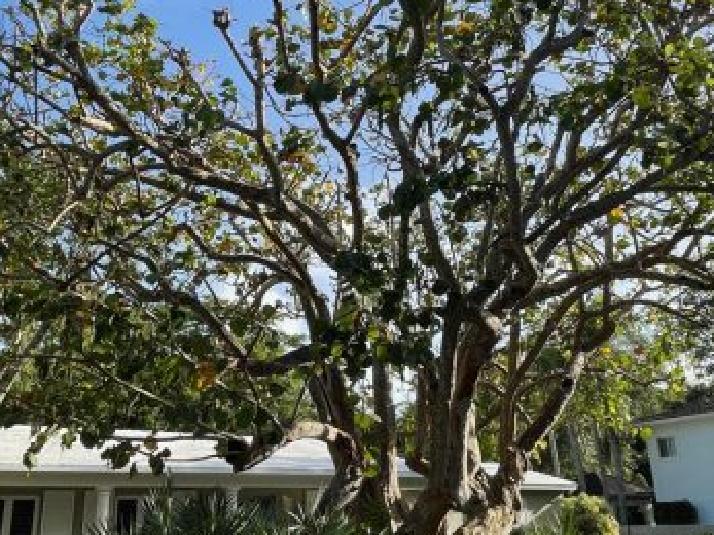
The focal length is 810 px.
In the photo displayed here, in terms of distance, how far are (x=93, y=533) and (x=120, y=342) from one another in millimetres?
2144

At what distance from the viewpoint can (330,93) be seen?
20.2ft

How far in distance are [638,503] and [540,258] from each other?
42.8 m

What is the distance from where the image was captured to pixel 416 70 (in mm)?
7125

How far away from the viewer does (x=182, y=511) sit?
8.63 metres

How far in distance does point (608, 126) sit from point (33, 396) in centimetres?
767

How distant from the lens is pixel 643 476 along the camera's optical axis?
5458 centimetres

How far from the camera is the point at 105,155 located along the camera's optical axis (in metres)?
7.42

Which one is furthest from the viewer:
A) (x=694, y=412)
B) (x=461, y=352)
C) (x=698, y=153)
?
(x=694, y=412)

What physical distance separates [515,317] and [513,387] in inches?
36.1

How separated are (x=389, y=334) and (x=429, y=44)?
2935 mm

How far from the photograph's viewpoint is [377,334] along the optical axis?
21.0ft

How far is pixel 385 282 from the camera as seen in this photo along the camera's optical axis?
628 cm

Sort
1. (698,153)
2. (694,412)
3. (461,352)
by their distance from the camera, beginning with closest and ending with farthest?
(698,153) < (461,352) < (694,412)

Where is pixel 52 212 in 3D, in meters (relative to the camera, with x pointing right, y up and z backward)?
(-3.73, 0.67, -9.84)

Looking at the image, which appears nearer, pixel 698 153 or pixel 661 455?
pixel 698 153

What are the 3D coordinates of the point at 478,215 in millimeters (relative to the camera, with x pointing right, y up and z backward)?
(1501, 652, -9967)

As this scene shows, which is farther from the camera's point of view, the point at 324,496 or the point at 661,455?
the point at 661,455

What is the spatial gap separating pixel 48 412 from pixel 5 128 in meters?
3.42

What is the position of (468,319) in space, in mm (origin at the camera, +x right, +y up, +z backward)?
(1032, -485, -7511)

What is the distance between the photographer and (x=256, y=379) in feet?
27.7

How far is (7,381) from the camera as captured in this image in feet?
52.3

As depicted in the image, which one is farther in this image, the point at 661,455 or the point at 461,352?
the point at 661,455
